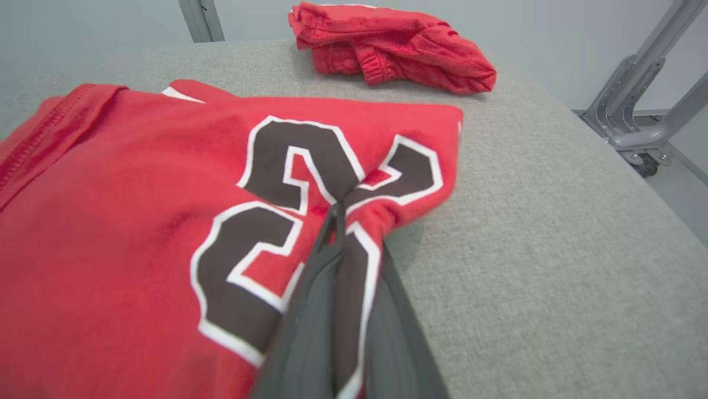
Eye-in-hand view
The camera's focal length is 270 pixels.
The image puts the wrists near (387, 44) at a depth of 0.200 m.
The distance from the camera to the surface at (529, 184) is 0.164 m.
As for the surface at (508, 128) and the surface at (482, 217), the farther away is the surface at (508, 128).
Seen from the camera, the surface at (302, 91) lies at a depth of 0.213 m.
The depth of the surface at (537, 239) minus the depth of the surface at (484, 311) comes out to 0.024 m.
